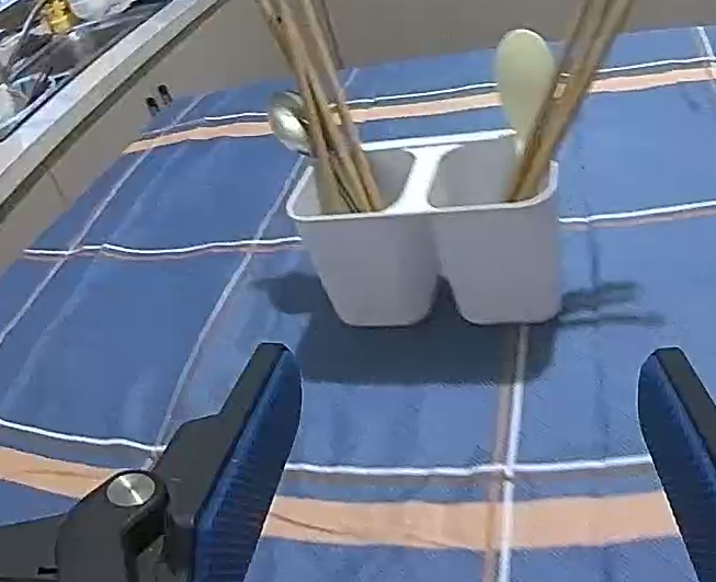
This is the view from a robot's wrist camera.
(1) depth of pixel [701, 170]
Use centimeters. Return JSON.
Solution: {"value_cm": 45.9}
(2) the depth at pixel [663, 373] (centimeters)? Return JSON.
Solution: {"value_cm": 10.2}
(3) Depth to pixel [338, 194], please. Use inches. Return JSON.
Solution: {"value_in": 16.8}
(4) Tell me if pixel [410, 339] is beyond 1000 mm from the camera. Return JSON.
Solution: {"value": false}
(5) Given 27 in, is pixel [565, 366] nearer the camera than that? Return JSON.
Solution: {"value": true}
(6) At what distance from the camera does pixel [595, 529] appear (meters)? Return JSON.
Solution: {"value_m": 0.291}
